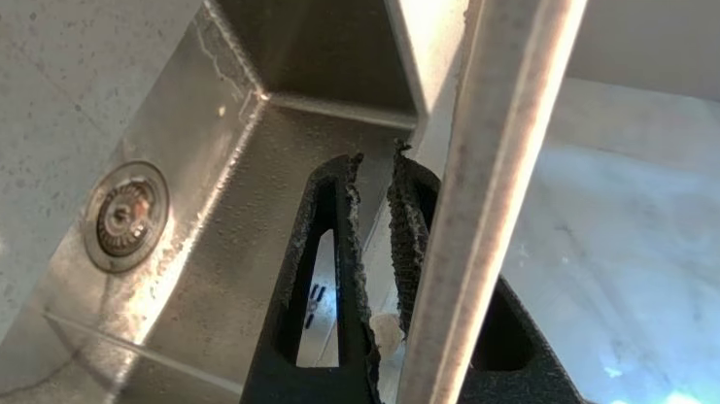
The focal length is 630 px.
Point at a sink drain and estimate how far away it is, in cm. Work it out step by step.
Position in the image: (127, 205)
Endpoints: (105, 269), (146, 163)
Span in pixels = sqrt((146 - 105)^2 + (269 - 163)^2) = 114 px
Actual span ≈ 11.4 cm
Distance = focal length * actual span / span in pixels = 630 * 11.4 / 114 = 63.0 cm
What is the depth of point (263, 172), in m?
0.756
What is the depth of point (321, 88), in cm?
74.8
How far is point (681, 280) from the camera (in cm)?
66.9
